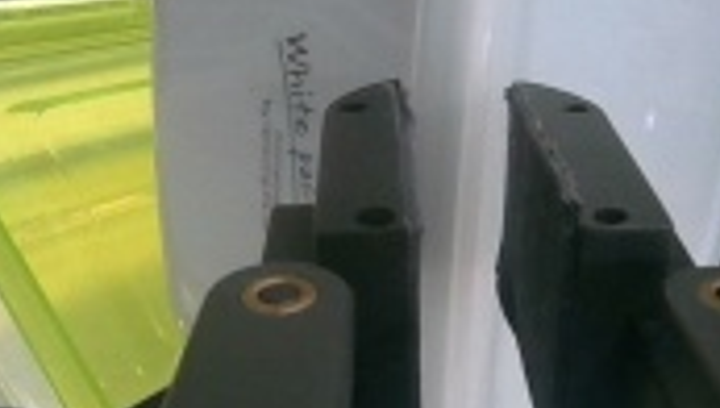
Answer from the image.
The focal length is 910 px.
The real-world distance between the spot at pixel (443, 52) and the spot at pixel (688, 176) is approximately 10.2 centimetres.
The camera's distance to the spot at pixel (443, 52) comes out to 11.7 centimetres.
The vector from the spot at pixel (705, 222) to the spot at pixel (709, 285) has a length of 13.6 centimetres.
